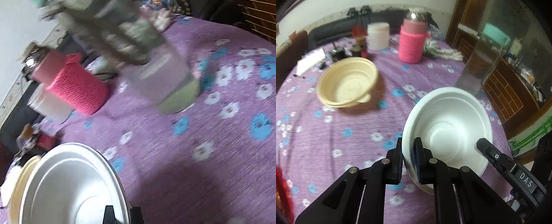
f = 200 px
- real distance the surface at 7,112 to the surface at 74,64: 1757 mm
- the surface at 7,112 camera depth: 1685 mm
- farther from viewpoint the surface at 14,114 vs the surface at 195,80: the surface at 14,114
